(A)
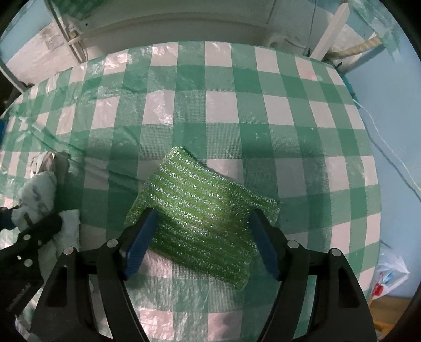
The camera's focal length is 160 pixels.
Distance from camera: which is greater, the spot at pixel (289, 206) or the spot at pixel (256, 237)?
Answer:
spot at pixel (289, 206)
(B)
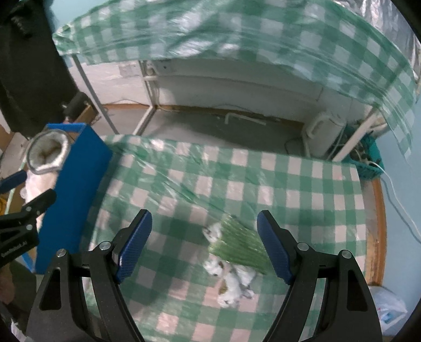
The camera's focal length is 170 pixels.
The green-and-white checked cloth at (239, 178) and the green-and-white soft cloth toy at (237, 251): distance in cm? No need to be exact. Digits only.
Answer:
14
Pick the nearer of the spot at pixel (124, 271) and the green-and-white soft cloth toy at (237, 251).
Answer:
spot at pixel (124, 271)
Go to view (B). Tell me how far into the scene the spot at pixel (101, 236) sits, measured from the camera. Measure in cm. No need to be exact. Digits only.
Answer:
24
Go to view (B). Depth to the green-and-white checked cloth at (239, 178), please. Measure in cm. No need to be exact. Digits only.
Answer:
32
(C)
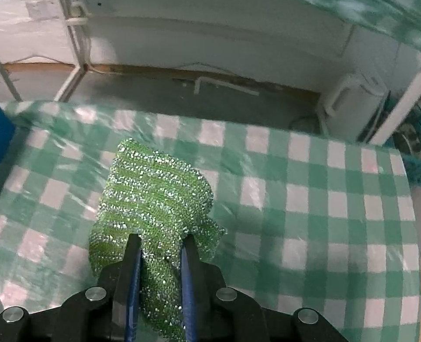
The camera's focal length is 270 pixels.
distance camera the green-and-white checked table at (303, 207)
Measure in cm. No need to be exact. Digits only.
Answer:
32
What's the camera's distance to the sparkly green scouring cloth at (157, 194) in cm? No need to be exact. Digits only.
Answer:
13
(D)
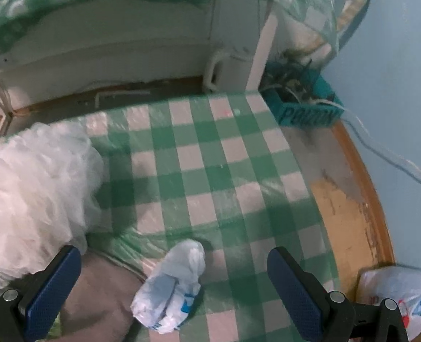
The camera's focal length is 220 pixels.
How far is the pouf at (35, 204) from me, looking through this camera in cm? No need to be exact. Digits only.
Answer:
13
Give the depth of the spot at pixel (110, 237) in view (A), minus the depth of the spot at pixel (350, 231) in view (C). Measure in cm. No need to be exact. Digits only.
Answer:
-19
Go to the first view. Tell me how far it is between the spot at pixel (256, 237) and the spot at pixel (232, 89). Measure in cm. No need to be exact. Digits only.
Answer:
13
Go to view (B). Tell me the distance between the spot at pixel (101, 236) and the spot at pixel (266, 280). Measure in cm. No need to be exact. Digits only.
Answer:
31
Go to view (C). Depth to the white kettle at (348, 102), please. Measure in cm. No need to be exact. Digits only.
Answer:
71
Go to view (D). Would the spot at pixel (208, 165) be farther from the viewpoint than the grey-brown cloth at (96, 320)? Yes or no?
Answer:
yes
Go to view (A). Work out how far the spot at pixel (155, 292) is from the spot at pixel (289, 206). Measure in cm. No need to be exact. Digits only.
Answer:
13
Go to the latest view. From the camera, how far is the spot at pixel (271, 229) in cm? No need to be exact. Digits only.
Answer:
24
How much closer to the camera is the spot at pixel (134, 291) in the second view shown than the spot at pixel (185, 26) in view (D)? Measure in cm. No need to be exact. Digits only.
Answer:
43
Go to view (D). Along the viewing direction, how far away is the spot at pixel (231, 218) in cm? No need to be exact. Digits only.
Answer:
25
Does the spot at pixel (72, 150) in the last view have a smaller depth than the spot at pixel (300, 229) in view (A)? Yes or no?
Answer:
no
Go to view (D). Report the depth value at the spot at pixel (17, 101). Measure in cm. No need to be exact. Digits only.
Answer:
66
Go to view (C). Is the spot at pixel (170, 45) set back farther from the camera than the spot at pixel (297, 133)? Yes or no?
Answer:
yes
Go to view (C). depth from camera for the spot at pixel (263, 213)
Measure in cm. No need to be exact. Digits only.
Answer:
31
